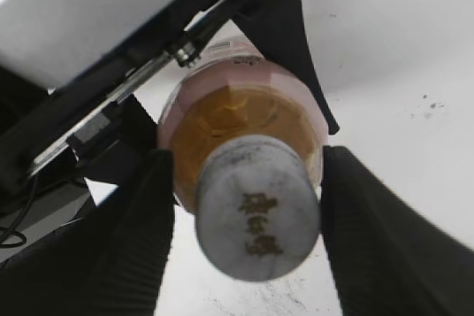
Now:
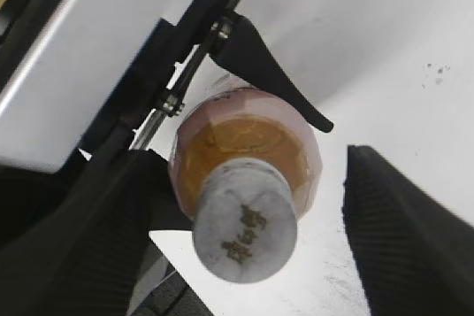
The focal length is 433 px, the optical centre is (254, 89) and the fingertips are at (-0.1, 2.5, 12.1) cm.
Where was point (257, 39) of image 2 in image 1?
[296, 11]
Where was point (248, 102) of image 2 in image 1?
[273, 75]
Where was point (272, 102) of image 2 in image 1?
[296, 83]
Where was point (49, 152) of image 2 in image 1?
[57, 62]
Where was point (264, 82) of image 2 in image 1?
[287, 59]
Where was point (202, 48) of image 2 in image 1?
[235, 1]
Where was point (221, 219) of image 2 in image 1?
[238, 203]
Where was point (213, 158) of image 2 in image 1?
[223, 125]
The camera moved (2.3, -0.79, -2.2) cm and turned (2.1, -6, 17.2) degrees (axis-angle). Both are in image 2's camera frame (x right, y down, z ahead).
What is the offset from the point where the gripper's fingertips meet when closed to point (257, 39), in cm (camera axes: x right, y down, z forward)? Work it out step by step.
Match in image 1: (296, 11)
Lens distortion: small
With the camera's turn undone = (296, 11) rotated by (-2.1, 6, -17.2) degrees = (318, 10)
Disparity in x = 318 - 257 = 61 px
Pixels from centre = 318 - 254 = 64 px
Depth = (focal length × move right - pixels from centre × move ahead) / disparity = (433 × 2.3 - 64 × (-2.2)) / 61 = (995.9 - (-140.8)) / 61 = 1136.7 / 61 = 18.6 cm
Right of the camera = (x - centre x) × depth / focal length = (257 - 254) × 18.6 / 433 = 0.1 cm
Down from the camera = (y - centre y) × depth / focal length = (39 - 89) × 18.6 / 433 = -2.1 cm
From the fingertips = (right, down, depth) - fingertips = (0.1, -2.1, 18.6) - (-0.1, 2.5, 12.1) = (0.2, -4.6, 6.5) cm
Would closing now pinch that exact spot? no
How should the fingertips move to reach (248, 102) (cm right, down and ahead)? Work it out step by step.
Match in image 1: (273, 75)
Lens distortion: small
With the camera's turn undone = (273, 75) rotated by (-2.1, 6, -17.2) degrees = (315, 79)
Disparity in x = 315 - 248 = 67 px
Pixels from centre = 315 - 254 = 61 px
Depth = (focal length × move right - pixels from centre × move ahead) / disparity = (433 × 2.3 - 61 × (-2.2)) / 67 = (995.9 - (-134.2)) / 67 = 1130.1 / 67 = 16.9 cm
Right of the camera = (x - centre x) × depth / focal length = (248 - 254) × 16.9 / 433 = -0.2 cm
Down from the camera = (y - centre y) × depth / focal length = (102 - 89) × 16.9 / 433 = 0.5 cm
From the fingertips = (right, down, depth) - fingertips = (-0.2, 0.5, 16.9) - (-0.1, 2.5, 12.1) = (-0.1, -2.0, 4.8) cm
Would closing now pinch that exact spot? no
